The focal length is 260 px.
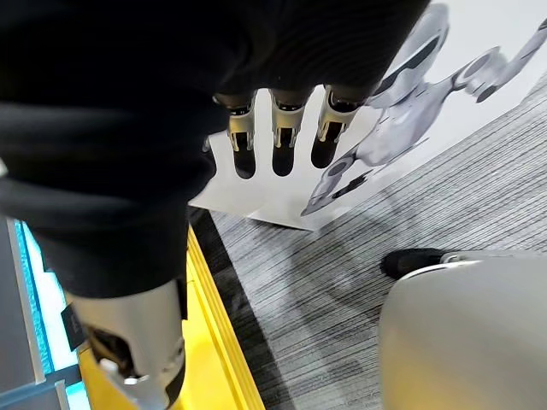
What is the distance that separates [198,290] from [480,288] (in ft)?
1.542

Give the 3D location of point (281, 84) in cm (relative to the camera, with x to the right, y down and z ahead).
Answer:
(0.5, -3.8, 7.4)

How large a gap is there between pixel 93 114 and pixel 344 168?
0.326 m

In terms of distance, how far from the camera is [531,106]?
440 mm

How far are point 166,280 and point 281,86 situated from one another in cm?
6.2

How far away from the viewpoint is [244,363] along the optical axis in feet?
1.628

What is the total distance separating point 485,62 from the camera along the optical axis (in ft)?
0.790

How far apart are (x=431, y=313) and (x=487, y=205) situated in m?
0.479

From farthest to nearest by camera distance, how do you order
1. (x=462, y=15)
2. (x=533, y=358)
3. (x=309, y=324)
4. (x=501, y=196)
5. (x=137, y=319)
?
(x=309, y=324), (x=501, y=196), (x=462, y=15), (x=533, y=358), (x=137, y=319)

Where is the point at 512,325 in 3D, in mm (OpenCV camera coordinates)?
(102, 44, 102)

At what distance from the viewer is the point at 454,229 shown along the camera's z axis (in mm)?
483

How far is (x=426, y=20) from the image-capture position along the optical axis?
0.523 ft

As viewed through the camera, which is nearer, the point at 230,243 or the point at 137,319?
the point at 137,319

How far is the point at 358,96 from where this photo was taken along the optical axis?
9.0cm

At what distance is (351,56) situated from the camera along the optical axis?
65mm

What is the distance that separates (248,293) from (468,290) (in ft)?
2.002

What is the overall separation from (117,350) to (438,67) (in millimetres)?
284

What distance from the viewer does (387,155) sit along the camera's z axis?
0.364 m

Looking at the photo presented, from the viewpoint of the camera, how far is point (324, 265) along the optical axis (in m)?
0.592

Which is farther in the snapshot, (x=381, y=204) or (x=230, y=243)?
(x=230, y=243)

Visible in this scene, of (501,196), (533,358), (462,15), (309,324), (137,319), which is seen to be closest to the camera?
(137,319)

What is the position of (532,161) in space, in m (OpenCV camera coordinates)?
(0.473, -0.098, 0.436)

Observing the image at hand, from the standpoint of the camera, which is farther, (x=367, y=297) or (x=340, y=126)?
(x=367, y=297)
